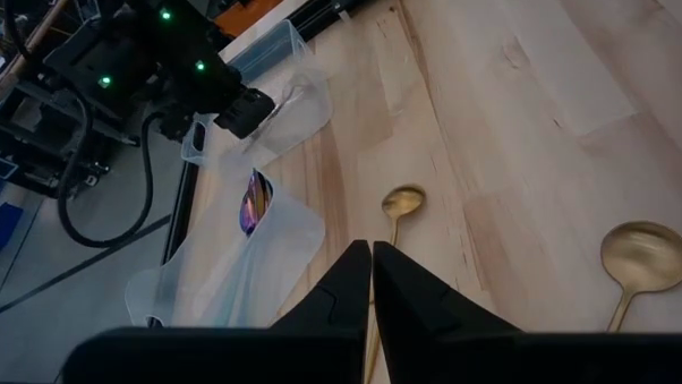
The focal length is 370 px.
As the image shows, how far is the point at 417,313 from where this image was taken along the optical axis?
6.6 centimetres

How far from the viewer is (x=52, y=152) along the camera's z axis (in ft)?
10.76

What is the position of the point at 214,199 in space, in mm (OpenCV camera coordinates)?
(-182, 12, 530)

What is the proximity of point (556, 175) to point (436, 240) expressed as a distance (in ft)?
0.33

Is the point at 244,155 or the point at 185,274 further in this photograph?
the point at 244,155

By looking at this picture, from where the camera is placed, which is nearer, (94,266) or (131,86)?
(131,86)

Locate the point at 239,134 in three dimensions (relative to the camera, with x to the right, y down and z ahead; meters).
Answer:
(-0.109, -0.062, 0.395)

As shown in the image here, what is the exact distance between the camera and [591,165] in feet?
0.84

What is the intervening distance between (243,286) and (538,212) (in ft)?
1.00

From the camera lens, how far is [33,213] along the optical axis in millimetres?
4294

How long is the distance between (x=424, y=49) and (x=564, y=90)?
0.551ft

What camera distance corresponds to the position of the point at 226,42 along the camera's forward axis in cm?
284.7

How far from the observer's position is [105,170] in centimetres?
353.4

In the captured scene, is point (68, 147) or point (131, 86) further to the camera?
point (68, 147)

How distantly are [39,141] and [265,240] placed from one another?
12.641ft

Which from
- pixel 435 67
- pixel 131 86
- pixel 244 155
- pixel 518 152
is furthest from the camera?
pixel 244 155

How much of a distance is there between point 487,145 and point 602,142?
81mm

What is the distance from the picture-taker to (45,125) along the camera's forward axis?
3.31m

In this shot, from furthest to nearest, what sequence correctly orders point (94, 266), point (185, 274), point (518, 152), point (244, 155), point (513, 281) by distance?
point (94, 266) → point (244, 155) → point (185, 274) → point (518, 152) → point (513, 281)

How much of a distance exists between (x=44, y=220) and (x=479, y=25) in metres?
4.92

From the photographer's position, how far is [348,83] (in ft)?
1.54

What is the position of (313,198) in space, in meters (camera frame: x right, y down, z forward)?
(-0.031, 0.008, 0.409)

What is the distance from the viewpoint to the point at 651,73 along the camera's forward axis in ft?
0.86
